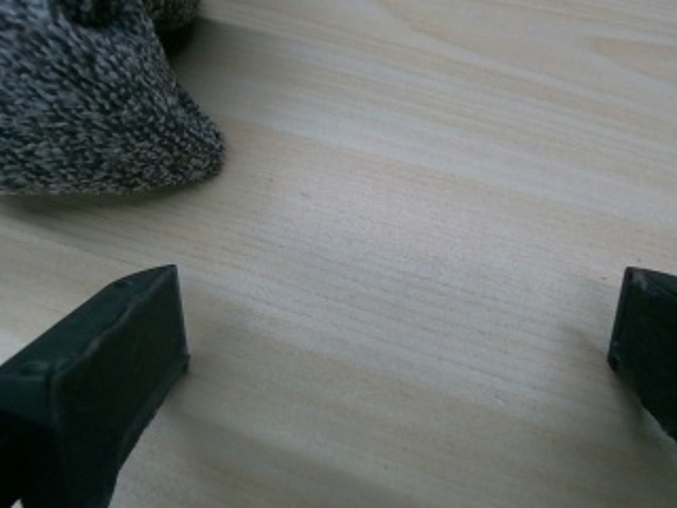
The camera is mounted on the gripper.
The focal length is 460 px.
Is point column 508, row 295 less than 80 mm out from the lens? no
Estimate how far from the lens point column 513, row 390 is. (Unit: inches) 4.2 in
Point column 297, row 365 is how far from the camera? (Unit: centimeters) 11.1 cm
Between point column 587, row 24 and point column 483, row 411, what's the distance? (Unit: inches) 5.5 in
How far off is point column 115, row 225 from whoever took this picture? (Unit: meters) 0.130 m
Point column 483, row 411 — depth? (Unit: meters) 0.104 m
